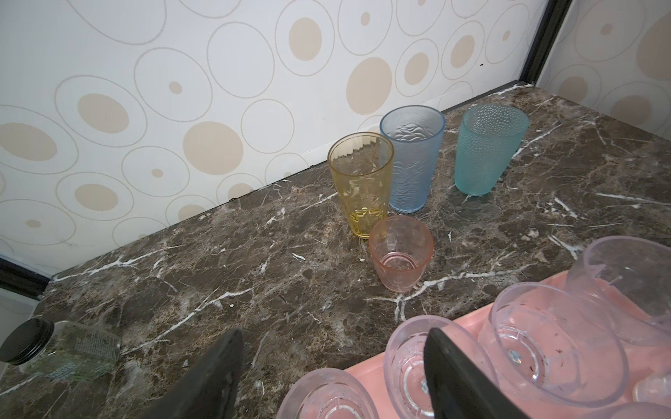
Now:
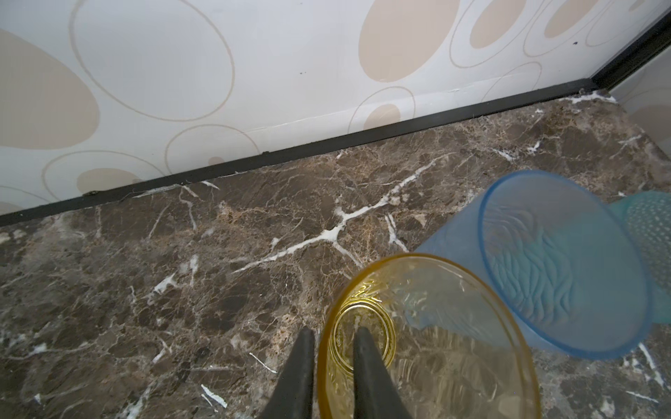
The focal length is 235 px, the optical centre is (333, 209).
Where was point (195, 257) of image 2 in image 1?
[283, 208]
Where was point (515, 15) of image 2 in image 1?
[425, 64]
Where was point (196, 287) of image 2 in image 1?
[285, 219]
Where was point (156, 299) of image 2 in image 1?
[267, 226]
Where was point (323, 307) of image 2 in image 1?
[348, 216]
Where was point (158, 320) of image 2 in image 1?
[270, 233]
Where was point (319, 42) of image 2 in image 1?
[328, 102]
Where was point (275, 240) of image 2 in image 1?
[320, 195]
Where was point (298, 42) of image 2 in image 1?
[319, 104]
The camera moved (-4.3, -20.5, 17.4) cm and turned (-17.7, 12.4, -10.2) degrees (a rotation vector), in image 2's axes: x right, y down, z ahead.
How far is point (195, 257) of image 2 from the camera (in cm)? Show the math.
Match in image 1: (283, 208)
Lens distortion: small
Without the rotation = (283, 208) rotated by (17.7, -12.4, 10.2) degrees = (230, 115)
Parallax in y = 115 - 257 = -142 px
Pixels from centre = 115 - 209 = -94 px
Depth = (focal length * move down - pixels from centre * move ahead) / parallax = (235 * (-20.5) - (-94) * 17.4) / (-142) = (-4817.5 - (-1635.6)) / (-142) = -3181.9 / (-142) = 22.4 cm
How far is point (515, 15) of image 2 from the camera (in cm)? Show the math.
Match in image 1: (425, 64)
Lens distortion: small, but non-square pixels can throw off triangulation
Estimated depth ~ 26.0 cm
